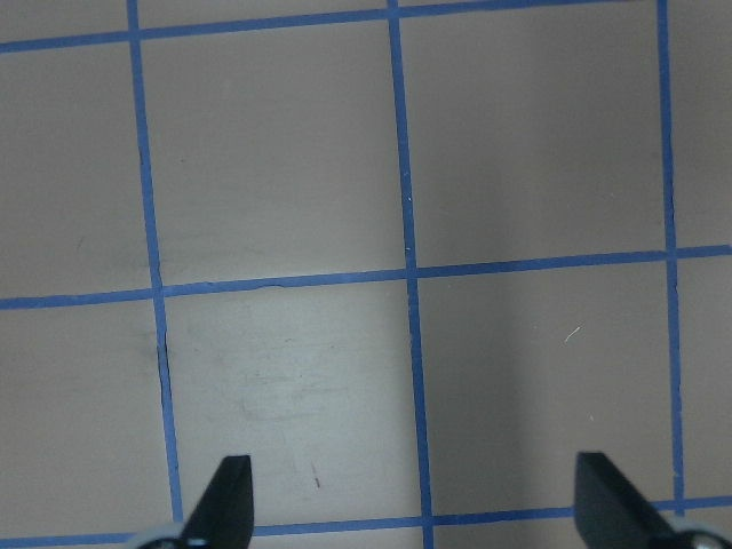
What distance is the spot at (260, 58) from the camera at, in centimetres? Roughly is fine. Digits only.
48

Give the depth of the spot at (167, 446) relative to the camera. [centimetres] Roughly is fine. Digits only.
51

Give me the depth of the spot at (604, 289). [centimetres] Roughly is fine. Digits only.
49

what is distance of the spot at (18, 109) to the camera
[centimetres] Roughly is fine. Digits only.
49

Measure the spot at (508, 386) to the spot at (260, 58), straight line. [centimetres] Roughly is fine. Digits only.
38

What's the camera depth reading for the spot at (508, 386), in centimetres? Roughly is fine. Digits only.
50

